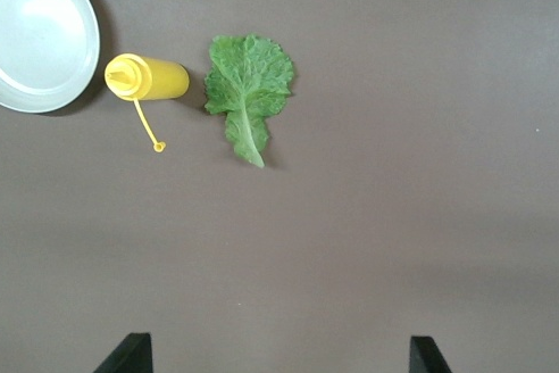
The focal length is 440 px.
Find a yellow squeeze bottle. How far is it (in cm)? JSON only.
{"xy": [135, 79], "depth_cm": 44.5}
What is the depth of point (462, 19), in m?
0.561
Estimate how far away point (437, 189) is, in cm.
61.1
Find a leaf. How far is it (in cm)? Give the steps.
Position in the image: (249, 79)
Opposite edges: (226, 136), (262, 38)
Size in the image = sqrt((262 - 226)**2 + (136 - 38)**2) = 104 px
Physical size ~ 13.6 cm
Distance = focal length * physical size / size in the image = 440 * 13.6 / 104 = 57.5 cm
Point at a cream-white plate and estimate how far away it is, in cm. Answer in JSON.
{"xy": [22, 19], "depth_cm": 57.5}
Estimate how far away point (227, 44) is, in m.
0.568
